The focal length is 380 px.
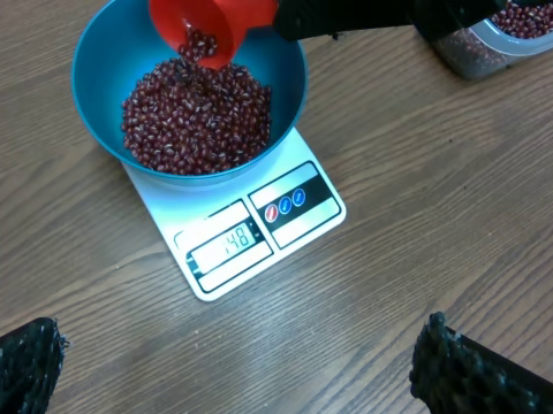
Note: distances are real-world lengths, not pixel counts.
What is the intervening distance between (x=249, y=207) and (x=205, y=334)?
113 millimetres

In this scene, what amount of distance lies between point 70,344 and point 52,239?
91 mm

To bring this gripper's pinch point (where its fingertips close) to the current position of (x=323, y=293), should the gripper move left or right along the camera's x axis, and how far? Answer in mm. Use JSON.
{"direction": "right", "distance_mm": 49}

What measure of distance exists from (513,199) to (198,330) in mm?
326

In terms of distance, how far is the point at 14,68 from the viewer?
352 millimetres

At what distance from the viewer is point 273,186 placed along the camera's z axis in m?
0.332

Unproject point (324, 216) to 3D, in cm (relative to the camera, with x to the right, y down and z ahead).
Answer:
(4.1, 0.9, 33.6)

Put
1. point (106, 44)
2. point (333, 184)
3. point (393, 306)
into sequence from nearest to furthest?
point (106, 44) < point (393, 306) < point (333, 184)

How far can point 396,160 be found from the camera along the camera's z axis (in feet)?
1.249

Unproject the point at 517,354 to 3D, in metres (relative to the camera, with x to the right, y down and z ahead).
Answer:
(0.209, 0.129, 0.342)

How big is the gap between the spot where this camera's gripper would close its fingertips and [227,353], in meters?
0.231

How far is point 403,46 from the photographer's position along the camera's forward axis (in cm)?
42.3

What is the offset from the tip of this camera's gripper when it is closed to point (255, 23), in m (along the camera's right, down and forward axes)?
(-0.004, -0.143, 0.127)

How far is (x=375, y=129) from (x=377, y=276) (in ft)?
0.485

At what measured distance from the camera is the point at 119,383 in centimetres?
28.7

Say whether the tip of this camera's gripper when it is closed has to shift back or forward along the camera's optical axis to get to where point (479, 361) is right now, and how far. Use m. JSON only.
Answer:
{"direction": "back", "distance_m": 0.017}

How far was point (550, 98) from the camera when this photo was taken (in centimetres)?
42.9

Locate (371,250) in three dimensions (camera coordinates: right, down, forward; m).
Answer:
(0.086, 0.039, 0.350)

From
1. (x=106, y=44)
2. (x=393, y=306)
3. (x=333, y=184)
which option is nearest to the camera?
(x=106, y=44)

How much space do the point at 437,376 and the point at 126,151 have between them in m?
0.267

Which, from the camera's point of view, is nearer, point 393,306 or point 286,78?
point 286,78

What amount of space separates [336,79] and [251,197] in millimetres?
167

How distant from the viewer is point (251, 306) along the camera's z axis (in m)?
0.320

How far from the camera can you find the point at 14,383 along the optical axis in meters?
0.074

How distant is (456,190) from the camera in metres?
0.380

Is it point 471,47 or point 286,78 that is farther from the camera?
point 471,47
